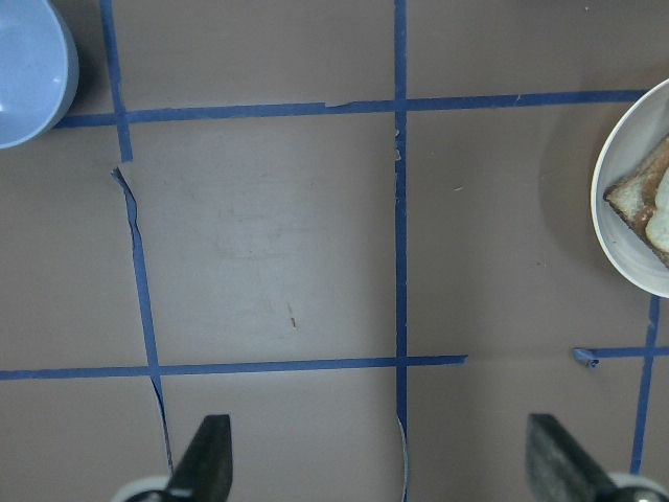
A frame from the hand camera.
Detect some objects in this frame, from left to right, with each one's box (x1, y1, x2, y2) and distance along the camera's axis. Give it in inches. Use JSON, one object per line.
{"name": "white bowl", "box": [0, 0, 78, 149], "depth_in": 15.8}
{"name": "white bowl", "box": [591, 79, 669, 297], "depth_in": 16.2}
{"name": "slice of bread", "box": [604, 136, 669, 268], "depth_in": 16.2}

